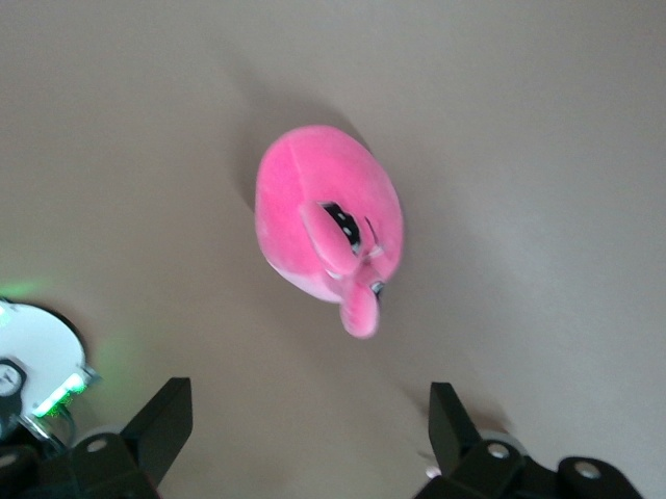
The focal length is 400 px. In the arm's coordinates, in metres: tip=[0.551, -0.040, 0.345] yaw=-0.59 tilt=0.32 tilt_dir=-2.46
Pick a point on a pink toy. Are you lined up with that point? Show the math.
Pink toy: at (328, 239)
Going straight down, the gripper lands at: (341, 260)
Gap right in the image ≈ -0.010 m
Gap up in the image ≈ 0.015 m
Image right, in the arm's axes = (cos(yaw), sin(yaw)) = (cos(-0.59), sin(-0.59)) = (0.831, -0.556)
Image up, in the arm's axes = (-sin(yaw), cos(yaw)) = (0.556, 0.831)
Move = gap right × image right + gap up × image up = -0.010 × (0.831, -0.556) + 0.015 × (0.556, 0.831) = (0.000, 0.018) m
New position = tip + move = (0.551, -0.040) + (0.000, 0.018) = (0.551, -0.022) m
Distance to move = √(0.000² + 0.018²) = 0.018 m
Lined up (within 0.02 m)? 0.018 < 0.02, so yes
